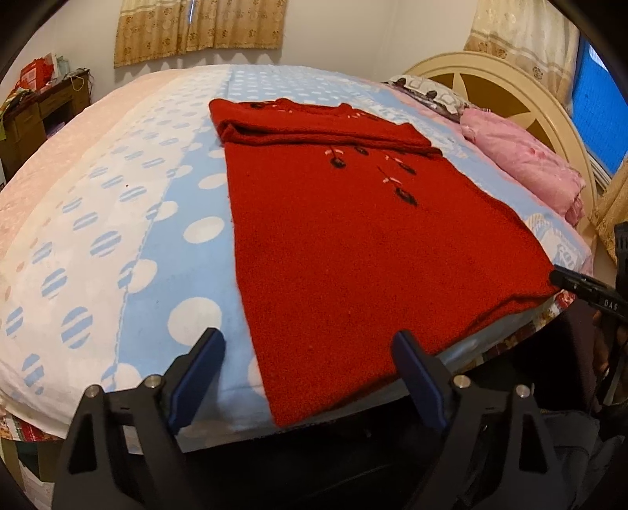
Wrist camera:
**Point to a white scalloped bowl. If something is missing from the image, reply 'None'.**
None

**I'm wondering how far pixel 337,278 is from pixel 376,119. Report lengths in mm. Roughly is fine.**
479 mm

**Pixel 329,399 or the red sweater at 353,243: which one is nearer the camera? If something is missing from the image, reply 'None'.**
Pixel 329,399

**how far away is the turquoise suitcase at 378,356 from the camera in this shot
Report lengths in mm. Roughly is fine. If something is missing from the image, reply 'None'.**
None

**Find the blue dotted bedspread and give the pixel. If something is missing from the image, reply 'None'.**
130,235

